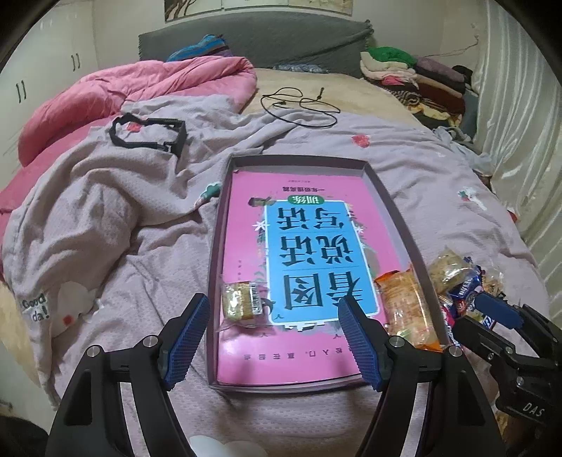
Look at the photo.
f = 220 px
Please report the distance between the lens and the spot at [435, 336].
=> It's 14.9 cm away.
Locate the long orange packet and estimate the distance from the camera (centimeters).
=> [407, 309], 17.6 cm
Find the depth of the shallow cardboard tray at [383, 197].
=> Roughly 28.8 cm.
Find the depth of the small yellow wrapped cake.
=> Around 17.8 cm.
